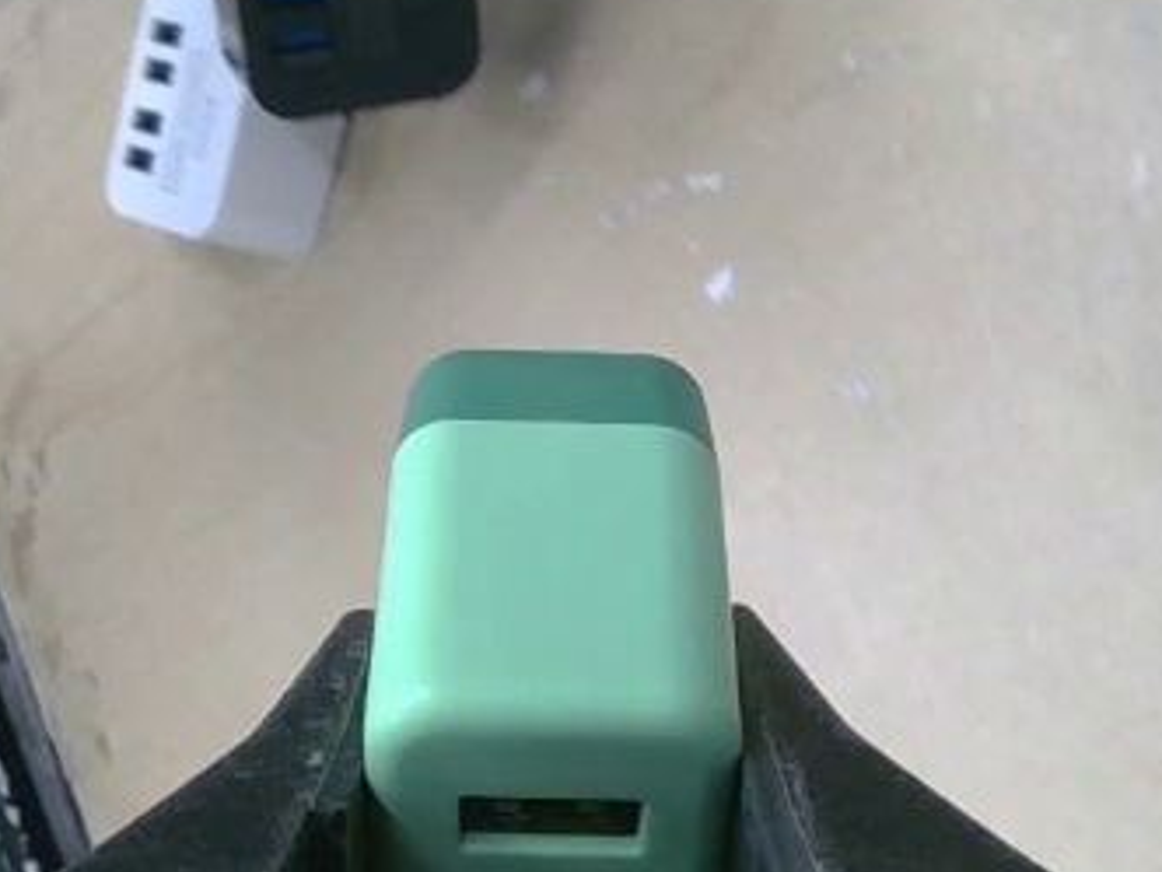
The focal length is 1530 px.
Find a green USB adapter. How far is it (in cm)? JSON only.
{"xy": [558, 642], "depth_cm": 10.6}
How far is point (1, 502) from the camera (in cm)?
45.1
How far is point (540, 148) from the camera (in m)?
0.332
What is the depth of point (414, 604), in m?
0.109
